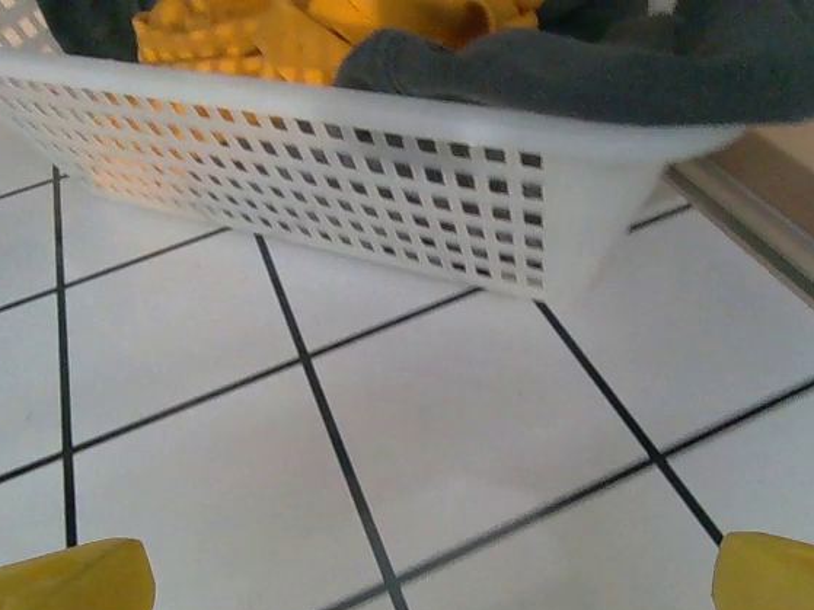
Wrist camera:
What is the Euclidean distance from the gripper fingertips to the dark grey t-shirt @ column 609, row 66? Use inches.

4.8 inches.

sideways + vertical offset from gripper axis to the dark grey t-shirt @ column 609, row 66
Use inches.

Right 1.7 inches and up 2.9 inches.

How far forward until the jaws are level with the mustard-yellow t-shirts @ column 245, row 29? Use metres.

0.211 metres.

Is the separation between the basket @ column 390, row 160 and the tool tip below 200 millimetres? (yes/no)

Yes.

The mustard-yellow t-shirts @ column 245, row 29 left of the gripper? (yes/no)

Yes.

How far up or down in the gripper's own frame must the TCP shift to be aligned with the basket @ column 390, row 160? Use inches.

Up 1.8 inches.

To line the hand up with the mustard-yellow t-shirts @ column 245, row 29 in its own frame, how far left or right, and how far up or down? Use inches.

Left 3.0 inches and up 3.5 inches.

